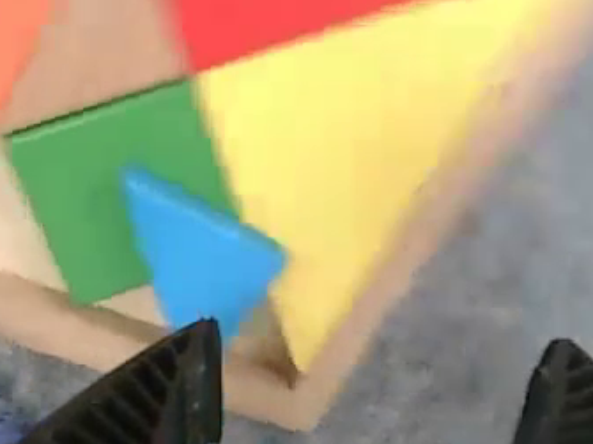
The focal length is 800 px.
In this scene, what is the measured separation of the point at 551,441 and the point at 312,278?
0.256 ft

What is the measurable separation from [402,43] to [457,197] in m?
0.042

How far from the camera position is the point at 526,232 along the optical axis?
0.624 feet

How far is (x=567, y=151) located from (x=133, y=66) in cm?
9.9

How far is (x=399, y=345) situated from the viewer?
0.644 feet

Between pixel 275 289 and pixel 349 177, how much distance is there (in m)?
0.029

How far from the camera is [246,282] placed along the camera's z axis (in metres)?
0.163

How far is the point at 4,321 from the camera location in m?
0.156

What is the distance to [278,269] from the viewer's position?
0.164 meters

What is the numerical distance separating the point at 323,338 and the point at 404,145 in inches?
1.89

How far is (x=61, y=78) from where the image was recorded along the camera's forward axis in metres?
0.138

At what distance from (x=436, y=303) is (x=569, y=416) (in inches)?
3.51

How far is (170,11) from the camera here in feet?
0.452

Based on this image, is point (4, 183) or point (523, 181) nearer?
point (4, 183)

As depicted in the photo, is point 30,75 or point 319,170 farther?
point 319,170

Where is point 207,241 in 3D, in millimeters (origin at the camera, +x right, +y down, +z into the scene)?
(-17, 4, 155)

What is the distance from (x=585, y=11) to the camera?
0.164 meters

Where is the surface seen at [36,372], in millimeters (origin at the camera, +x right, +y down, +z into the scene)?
(-57, 33, 174)

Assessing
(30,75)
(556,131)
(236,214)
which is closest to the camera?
(30,75)

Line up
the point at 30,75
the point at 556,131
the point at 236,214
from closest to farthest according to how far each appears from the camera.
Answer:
the point at 30,75, the point at 236,214, the point at 556,131

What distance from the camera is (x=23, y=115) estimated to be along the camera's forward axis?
13.9 centimetres

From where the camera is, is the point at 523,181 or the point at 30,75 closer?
the point at 30,75

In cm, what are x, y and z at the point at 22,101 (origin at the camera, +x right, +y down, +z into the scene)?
(-4.8, -2.1, 13.8)
